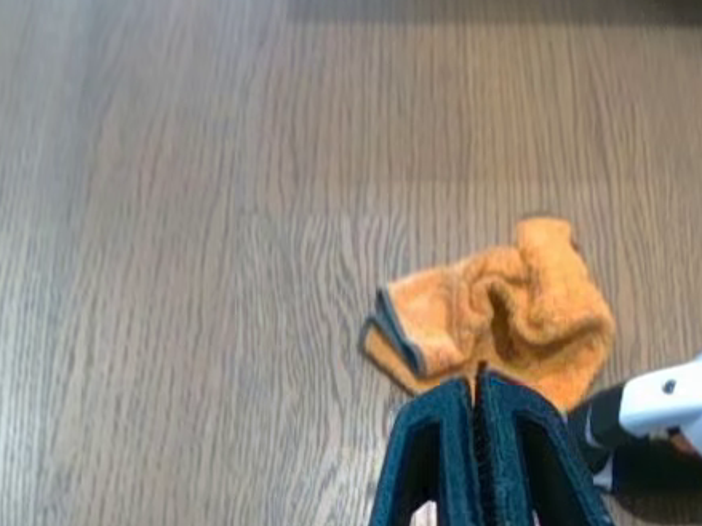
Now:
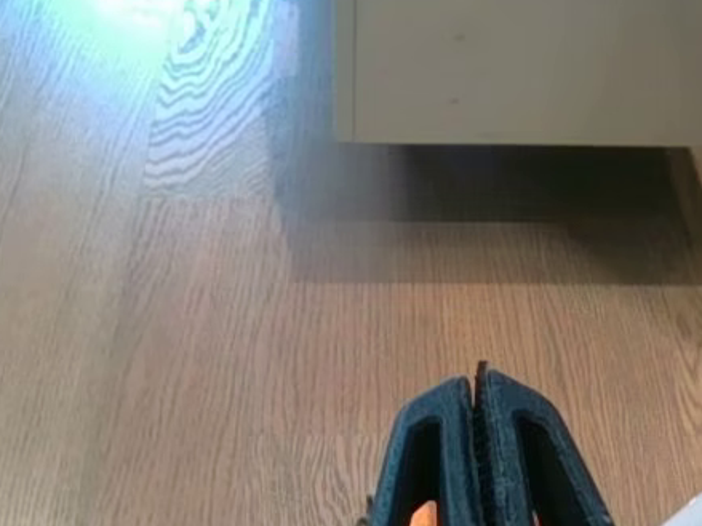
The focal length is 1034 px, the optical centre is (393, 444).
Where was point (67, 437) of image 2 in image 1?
[34, 216]
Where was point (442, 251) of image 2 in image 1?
out of view
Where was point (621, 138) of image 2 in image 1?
out of view
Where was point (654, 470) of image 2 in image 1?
out of view
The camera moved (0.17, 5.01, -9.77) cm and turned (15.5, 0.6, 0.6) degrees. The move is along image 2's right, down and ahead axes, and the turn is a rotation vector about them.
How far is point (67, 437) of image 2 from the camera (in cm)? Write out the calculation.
Same point in image 1: (34, 216)
Lens distortion: small
Without the rotation = (34, 216) rotated by (-15.5, -0.6, -0.6) degrees = (29, 503)
Disparity in y = 503 - 437 = 66 px
Pixels from centre = 503 - 444 = 59 px
Depth = (focal length * move down - pixels from centre * move ahead) / disparity = (1034 * 5.01 - 59 * (-9.77)) / 66 = (5180.34 - (-576.43)) / 66 = 5756.77 / 66 = 87.2 cm
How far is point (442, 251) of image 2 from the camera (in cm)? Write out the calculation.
Same point in image 1: out of view, so can't triangulate
Estimated depth ~ 104.2 cm
